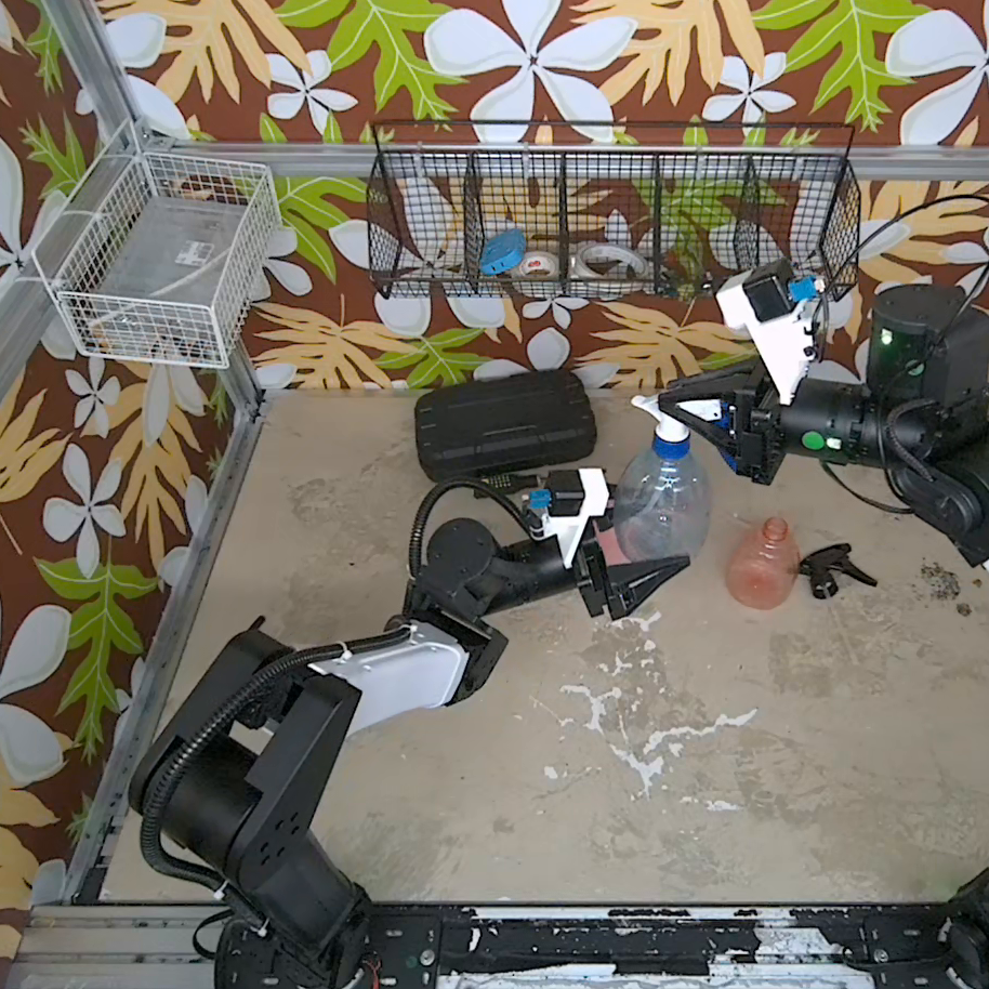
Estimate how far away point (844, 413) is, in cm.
54.4
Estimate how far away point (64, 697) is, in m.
0.837
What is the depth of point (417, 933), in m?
0.770
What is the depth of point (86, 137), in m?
0.883
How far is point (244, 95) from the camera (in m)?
0.909
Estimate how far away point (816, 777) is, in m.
0.870
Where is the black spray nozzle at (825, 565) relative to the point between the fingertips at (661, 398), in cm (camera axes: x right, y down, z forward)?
24.9, 17.8, 40.1
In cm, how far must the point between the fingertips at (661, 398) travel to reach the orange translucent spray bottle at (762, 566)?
46.3
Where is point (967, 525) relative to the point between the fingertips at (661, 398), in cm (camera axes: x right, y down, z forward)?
16.9, 9.0, -15.2
